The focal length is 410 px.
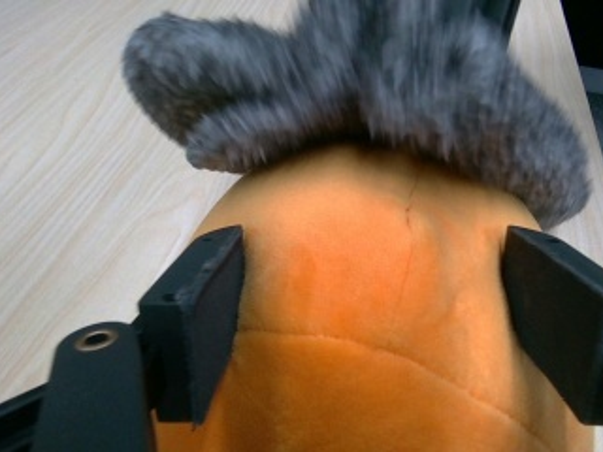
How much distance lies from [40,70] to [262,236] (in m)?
0.37

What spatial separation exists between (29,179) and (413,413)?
0.928 feet

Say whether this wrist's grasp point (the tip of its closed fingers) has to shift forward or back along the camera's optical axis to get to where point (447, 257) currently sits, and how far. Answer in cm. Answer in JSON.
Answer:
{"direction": "back", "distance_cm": 3.3}

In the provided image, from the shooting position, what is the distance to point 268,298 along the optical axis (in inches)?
3.24

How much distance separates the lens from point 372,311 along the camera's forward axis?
0.08 m

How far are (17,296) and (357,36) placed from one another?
21.1cm

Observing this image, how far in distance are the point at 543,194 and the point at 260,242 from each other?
0.08m

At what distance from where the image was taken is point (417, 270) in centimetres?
7.7

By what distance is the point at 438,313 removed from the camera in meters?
0.07

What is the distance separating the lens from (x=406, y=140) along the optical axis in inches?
3.85

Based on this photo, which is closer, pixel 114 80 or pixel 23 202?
pixel 23 202

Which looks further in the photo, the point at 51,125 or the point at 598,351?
the point at 51,125

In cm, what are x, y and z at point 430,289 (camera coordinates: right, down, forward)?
(2.5, 1.2, 7.7)

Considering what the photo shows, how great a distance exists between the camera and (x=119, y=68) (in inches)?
13.80

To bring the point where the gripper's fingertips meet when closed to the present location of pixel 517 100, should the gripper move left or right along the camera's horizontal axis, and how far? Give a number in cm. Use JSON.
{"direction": "right", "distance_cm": 3.1}

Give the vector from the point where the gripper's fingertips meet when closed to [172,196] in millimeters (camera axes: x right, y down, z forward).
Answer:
(-95, -25, 136)

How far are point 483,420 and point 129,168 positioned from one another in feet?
0.83

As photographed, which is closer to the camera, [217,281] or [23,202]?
[217,281]

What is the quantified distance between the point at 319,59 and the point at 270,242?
0.149 ft

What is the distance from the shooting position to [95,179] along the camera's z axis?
26.5 centimetres

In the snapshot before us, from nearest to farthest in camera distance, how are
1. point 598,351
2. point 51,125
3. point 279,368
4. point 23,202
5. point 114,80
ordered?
1. point 598,351
2. point 279,368
3. point 23,202
4. point 51,125
5. point 114,80

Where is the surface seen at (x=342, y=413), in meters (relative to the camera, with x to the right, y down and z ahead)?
(0.008, 0.035, 0.076)

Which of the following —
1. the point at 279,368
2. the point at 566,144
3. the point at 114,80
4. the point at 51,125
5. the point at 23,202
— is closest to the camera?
the point at 279,368

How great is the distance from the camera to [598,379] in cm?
6.0

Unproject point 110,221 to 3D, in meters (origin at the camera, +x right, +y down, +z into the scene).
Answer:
(-0.107, -0.003, 0.241)

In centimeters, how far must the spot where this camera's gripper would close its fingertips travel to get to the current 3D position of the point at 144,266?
14.6

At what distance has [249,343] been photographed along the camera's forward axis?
0.08 m
